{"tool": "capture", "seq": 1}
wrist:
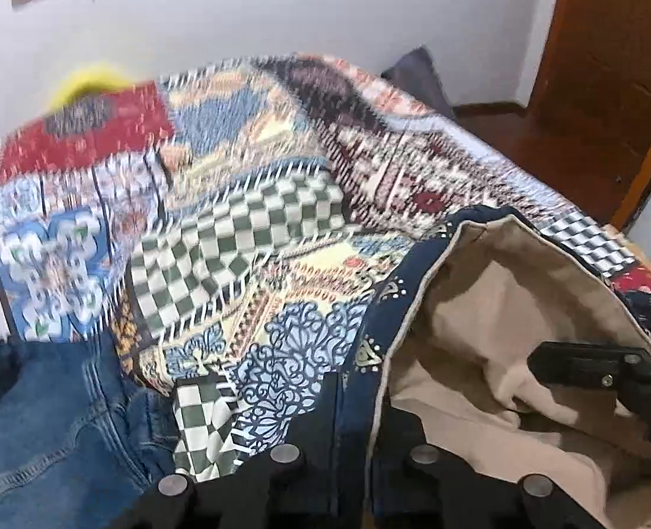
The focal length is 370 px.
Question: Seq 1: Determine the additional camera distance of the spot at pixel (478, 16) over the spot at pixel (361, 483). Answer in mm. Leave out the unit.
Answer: 1209

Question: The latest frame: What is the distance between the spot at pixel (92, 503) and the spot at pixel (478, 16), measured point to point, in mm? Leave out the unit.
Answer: 1904

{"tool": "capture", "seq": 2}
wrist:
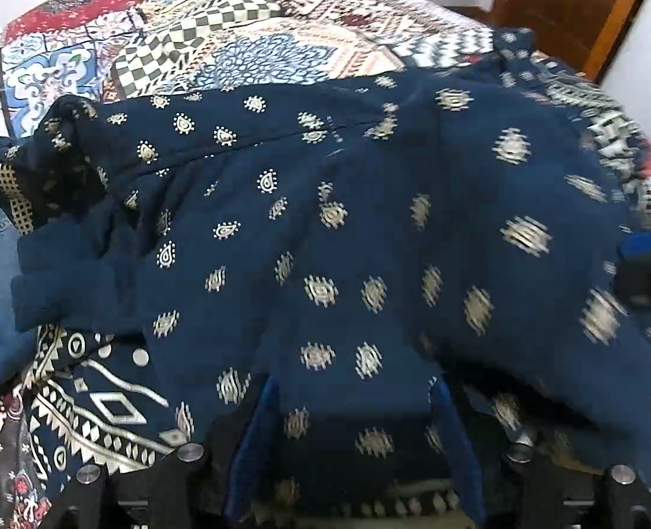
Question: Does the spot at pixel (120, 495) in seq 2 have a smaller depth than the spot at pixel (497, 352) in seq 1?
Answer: Yes

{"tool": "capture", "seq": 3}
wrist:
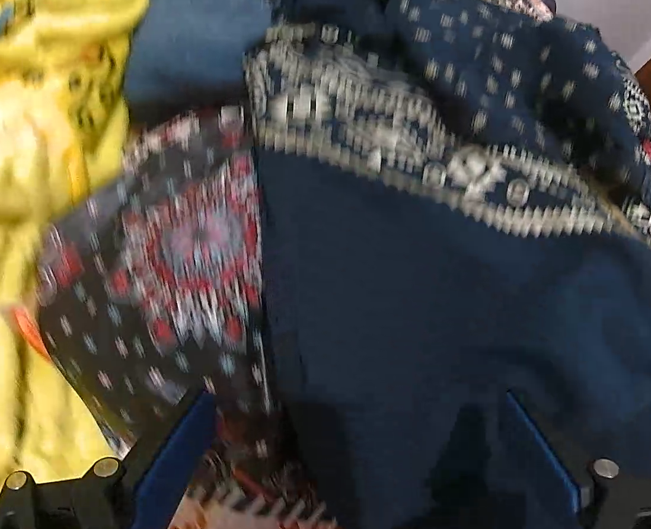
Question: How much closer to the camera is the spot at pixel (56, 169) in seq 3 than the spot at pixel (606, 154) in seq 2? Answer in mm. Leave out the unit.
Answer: 25

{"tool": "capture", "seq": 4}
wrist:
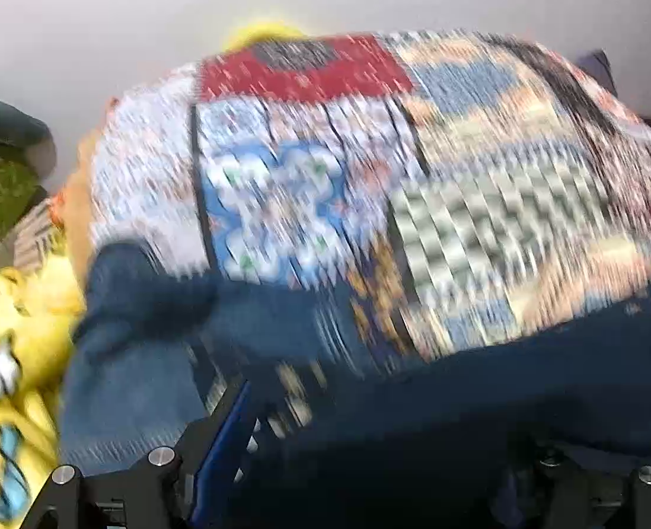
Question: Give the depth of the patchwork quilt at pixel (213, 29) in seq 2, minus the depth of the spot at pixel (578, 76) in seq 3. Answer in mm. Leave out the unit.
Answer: 125

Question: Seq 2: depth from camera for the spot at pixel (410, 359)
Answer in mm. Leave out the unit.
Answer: 112

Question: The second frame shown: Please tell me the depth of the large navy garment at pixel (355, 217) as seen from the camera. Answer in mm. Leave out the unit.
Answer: 130

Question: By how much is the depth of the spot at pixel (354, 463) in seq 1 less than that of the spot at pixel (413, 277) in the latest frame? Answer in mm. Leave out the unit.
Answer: 166

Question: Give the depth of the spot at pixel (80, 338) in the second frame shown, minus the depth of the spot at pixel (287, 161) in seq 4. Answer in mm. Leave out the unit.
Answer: -163

